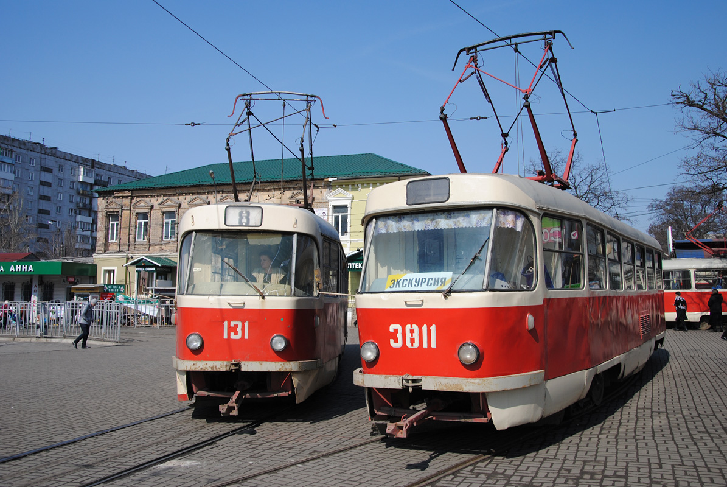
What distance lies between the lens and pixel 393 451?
20.6 feet

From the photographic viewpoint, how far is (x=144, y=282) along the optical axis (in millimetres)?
39875

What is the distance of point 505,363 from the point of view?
19.1ft

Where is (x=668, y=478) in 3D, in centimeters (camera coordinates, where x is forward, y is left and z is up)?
(522, -262, -202)

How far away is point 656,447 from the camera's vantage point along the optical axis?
6281 mm

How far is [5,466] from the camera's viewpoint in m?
5.90

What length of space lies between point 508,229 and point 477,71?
209 inches

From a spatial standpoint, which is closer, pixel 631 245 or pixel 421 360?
pixel 421 360

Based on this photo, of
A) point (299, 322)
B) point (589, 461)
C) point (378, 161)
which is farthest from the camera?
point (378, 161)

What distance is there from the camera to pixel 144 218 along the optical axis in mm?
41625

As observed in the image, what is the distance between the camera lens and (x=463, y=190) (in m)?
6.23

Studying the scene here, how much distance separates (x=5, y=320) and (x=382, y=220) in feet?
79.7

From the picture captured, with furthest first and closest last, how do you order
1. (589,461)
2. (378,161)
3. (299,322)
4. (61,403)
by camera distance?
(378,161) > (61,403) > (299,322) > (589,461)

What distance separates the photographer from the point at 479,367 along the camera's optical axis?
5758 mm

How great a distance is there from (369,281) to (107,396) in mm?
6041

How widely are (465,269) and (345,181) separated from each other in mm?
30532

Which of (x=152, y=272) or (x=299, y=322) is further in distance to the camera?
(x=152, y=272)

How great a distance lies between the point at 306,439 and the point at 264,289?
1996 mm

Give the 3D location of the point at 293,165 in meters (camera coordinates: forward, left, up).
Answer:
(39.97, 4.61, 5.11)

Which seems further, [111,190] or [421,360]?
[111,190]

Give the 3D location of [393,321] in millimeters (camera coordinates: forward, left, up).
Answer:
(6164, -309, -788)

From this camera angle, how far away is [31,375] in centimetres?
1281

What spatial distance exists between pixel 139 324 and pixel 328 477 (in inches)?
1050
